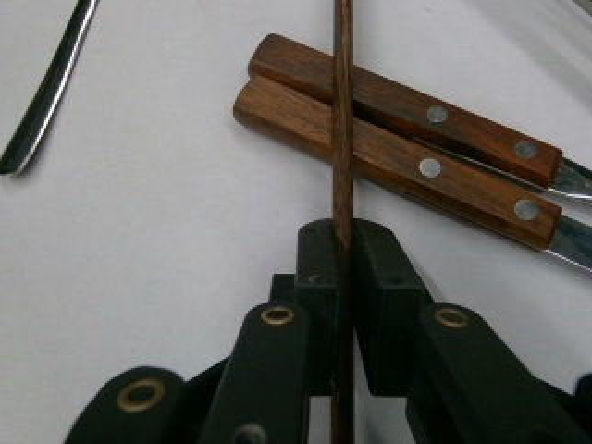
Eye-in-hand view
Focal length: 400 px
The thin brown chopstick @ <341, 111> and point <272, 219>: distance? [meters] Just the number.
0.037
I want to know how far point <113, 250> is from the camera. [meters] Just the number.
0.116
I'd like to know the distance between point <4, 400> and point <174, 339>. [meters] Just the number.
0.045
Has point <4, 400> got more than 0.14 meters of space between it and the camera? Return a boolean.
false
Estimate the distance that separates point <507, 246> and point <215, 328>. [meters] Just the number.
0.084
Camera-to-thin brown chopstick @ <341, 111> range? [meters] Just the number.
0.117
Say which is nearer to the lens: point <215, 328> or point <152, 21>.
point <215, 328>
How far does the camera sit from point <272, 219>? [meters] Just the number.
0.117
